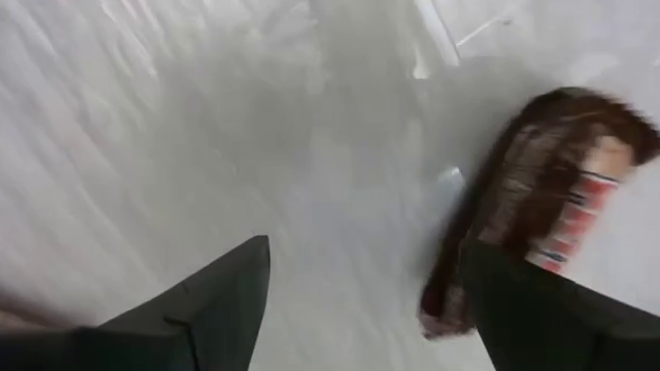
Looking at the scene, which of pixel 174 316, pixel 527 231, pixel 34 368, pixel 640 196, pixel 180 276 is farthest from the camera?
pixel 180 276

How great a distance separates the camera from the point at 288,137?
0.126 m

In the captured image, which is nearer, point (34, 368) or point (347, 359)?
point (34, 368)

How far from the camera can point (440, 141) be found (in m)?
0.124

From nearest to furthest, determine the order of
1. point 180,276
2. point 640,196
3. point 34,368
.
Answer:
point 34,368
point 640,196
point 180,276

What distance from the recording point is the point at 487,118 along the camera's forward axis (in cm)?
12.0

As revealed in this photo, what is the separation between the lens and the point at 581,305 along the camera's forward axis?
67mm

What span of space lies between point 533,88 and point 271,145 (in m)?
0.087

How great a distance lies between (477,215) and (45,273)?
0.181 m

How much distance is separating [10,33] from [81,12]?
26mm

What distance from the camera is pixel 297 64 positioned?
115 millimetres

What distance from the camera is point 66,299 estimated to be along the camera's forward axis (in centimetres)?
16.4

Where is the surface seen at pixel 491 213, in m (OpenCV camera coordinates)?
(0.053, 0.009, 0.118)

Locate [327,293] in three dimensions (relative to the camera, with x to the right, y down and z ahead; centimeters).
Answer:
(-0.1, 4.6, 15.5)

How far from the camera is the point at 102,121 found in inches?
4.99

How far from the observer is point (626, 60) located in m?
0.110

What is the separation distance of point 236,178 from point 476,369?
0.466 ft

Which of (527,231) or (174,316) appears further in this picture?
(527,231)

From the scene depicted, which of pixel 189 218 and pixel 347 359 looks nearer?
pixel 189 218

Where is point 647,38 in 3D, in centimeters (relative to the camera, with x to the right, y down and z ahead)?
(9.4, -4.3, 10.7)

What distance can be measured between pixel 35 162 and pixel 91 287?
0.195 feet

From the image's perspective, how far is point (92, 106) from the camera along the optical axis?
0.409ft
